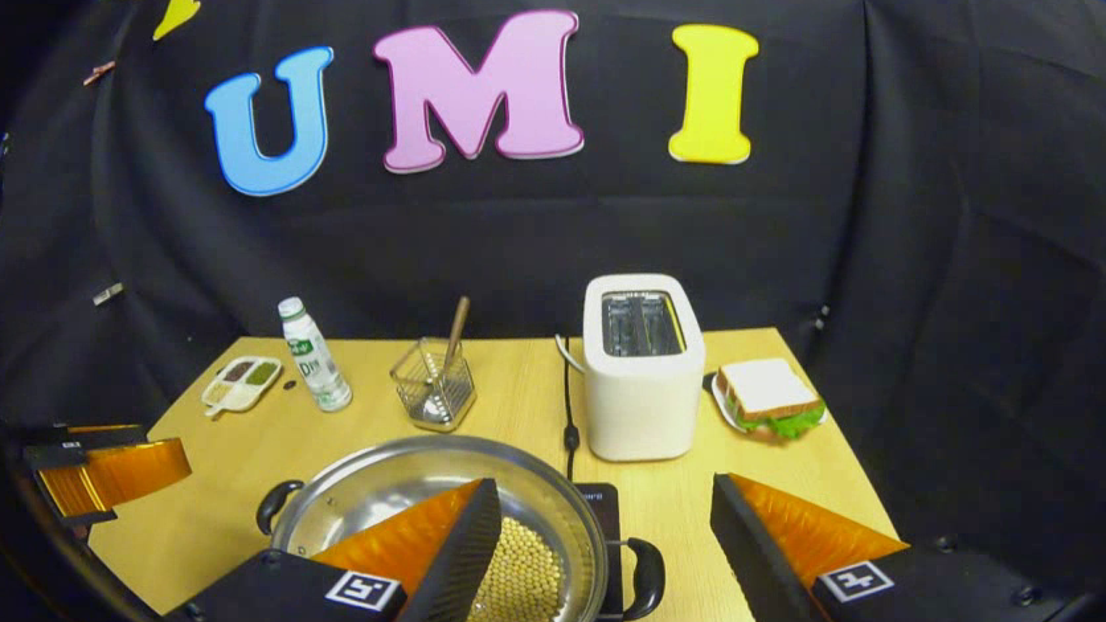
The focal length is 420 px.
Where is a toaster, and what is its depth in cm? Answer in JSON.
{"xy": [640, 363], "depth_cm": 42.3}
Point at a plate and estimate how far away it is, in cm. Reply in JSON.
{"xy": [725, 412], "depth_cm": 54.7}
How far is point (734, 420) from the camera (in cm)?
52.2
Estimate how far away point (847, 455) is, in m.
0.455
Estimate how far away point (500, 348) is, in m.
0.747
